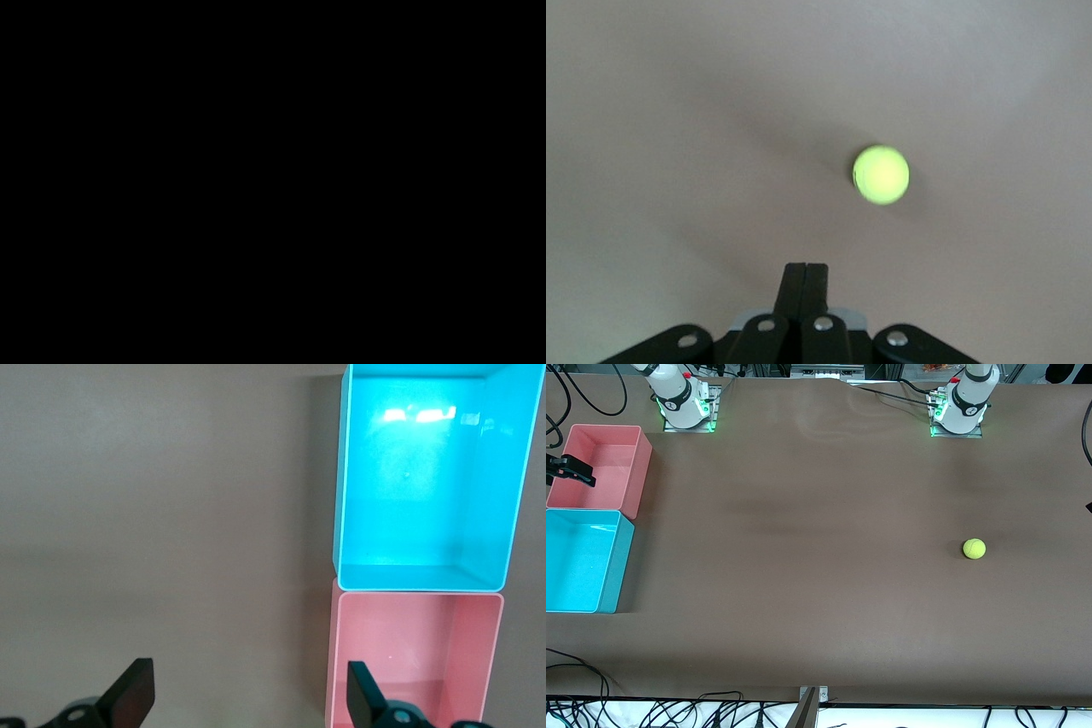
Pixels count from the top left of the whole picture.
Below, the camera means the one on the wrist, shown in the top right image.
[INFO] the ball at (880, 174) width, estimated: 6.8 cm
